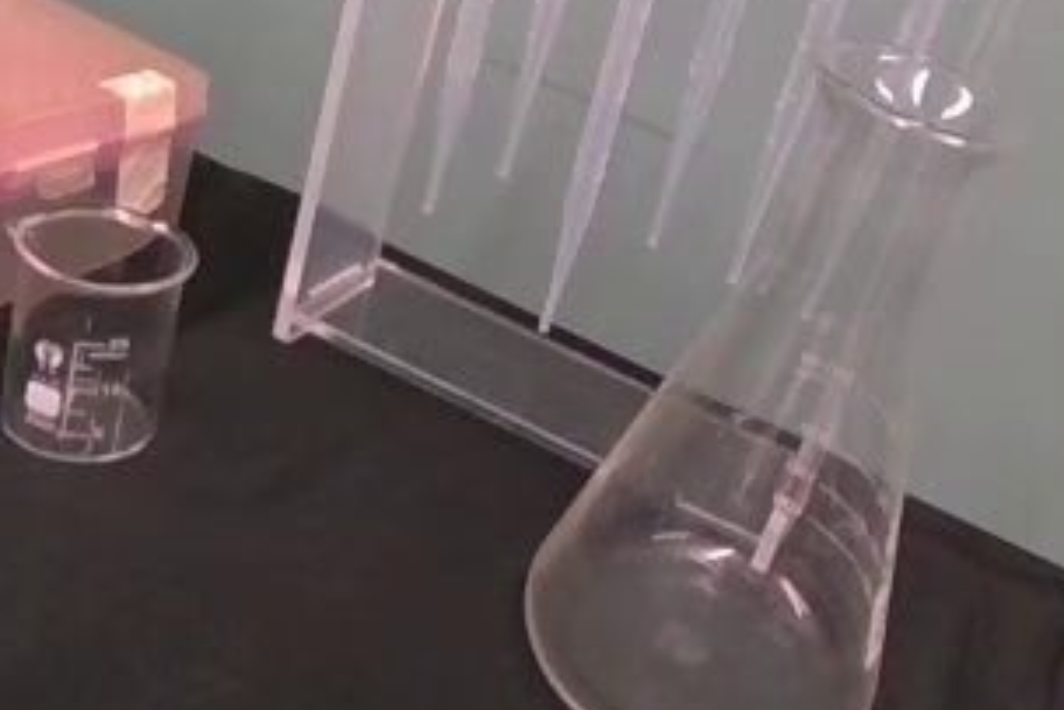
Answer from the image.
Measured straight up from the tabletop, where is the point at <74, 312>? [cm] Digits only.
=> 4.3
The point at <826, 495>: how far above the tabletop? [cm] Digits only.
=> 6.7
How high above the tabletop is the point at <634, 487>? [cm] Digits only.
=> 5.1
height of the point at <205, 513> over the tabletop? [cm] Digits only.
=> 0.0
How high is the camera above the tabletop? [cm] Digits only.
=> 22.3
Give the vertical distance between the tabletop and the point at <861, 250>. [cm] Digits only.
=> 12.0
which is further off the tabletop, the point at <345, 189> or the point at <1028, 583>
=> point at <345, 189>
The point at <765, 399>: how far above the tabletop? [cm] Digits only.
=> 8.2
